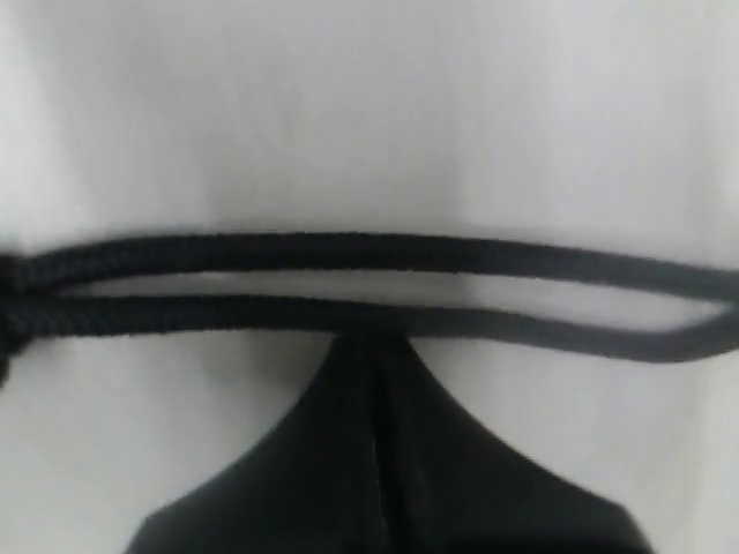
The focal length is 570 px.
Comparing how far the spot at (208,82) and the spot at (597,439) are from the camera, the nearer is the spot at (208,82).
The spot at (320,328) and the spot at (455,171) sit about 0.041 m from each other.
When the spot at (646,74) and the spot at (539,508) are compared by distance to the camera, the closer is the spot at (539,508).
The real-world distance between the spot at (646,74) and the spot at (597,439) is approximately 0.084 m.
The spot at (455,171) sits 0.107 m from the camera.
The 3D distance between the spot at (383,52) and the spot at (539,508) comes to 0.073 m.
